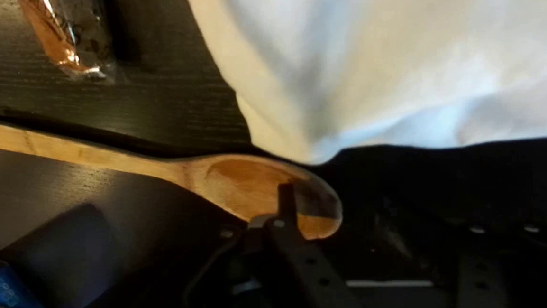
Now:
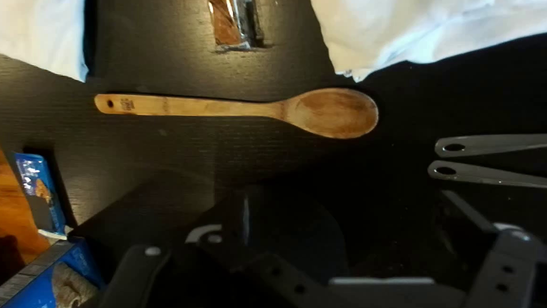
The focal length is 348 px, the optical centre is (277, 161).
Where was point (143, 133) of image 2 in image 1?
[21, 170]
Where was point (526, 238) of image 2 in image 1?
on the gripper
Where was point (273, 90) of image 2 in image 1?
[168, 144]
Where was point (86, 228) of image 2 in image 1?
[8, 255]
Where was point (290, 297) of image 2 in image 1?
on the gripper
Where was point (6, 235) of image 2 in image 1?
hidden
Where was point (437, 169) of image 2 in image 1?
hidden
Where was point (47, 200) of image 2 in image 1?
out of view
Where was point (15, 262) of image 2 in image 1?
hidden
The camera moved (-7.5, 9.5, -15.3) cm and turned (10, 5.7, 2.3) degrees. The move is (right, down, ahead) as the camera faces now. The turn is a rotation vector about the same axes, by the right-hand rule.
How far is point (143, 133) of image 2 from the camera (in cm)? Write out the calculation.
Match in image 1: (21, 170)
Lens distortion: small
Without the rotation = (21, 170) rotated by (-10, -5.7, -2.3) degrees = (-42, 247)
Parallax in x = -42 - 143 = -185 px
Pixels from centre = -42 - 277 = -319 px
Depth = (focal length · move right - pixels from centre · move ahead) / parallax = (348 · (-7.5) - (-319) · (-15.3)) / (-185) = (-2610 - 4880.7) / (-185) = -7490.7 / (-185) = 40.5 cm
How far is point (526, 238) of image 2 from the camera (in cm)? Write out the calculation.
Match in image 1: it moves with the camera, so can't triangulate
Depth by eye ≈ 11.4 cm
